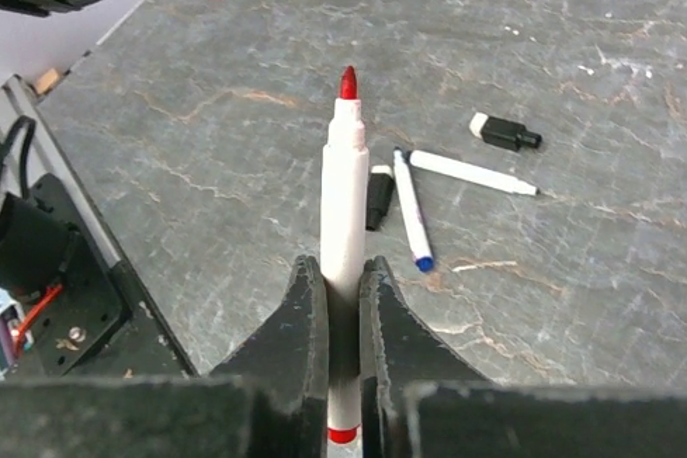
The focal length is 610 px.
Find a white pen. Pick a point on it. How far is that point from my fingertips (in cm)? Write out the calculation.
Where the fingertips would meet: at (348, 268), depth ≈ 15.0 cm
White pen: at (422, 159), depth ≈ 35.9 cm
Ahead = object depth − fingertip depth = 35.9 − 15.0 = 20.9 cm
Right of the fingertips ≈ 4.1 cm
Down from the fingertips ≈ -4.1 cm
Straight-line distance = √(ahead² + right² + down²) = √(20.9² + 4.1² + (-4.1)²) = 21.7 cm
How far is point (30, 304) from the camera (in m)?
0.440
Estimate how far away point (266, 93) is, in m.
0.464
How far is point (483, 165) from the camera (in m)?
0.348
